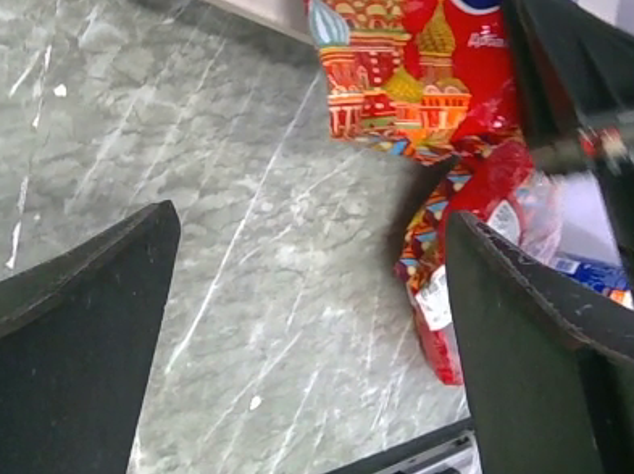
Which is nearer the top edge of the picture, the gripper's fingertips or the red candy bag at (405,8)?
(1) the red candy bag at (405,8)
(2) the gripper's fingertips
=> 1
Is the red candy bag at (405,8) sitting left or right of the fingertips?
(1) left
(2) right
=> 2
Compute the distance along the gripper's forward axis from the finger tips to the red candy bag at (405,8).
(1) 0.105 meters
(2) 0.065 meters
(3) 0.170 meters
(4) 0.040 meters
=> 3
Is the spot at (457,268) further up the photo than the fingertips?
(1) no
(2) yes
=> 1
